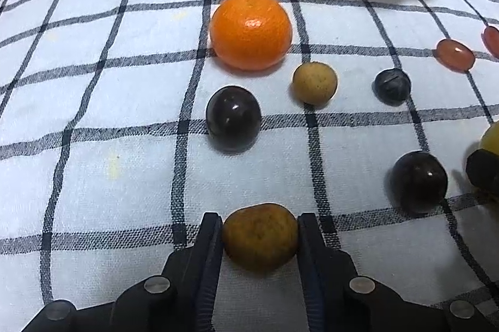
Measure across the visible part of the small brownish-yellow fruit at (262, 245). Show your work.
Physical size ≈ 2.5 cm
Endpoints: (253, 205), (269, 273)
Size in pixels = √((269 − 253)² + (273 − 205)²) = 70 px
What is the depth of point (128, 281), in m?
0.12
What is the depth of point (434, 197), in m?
0.13
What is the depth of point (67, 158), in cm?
14.6
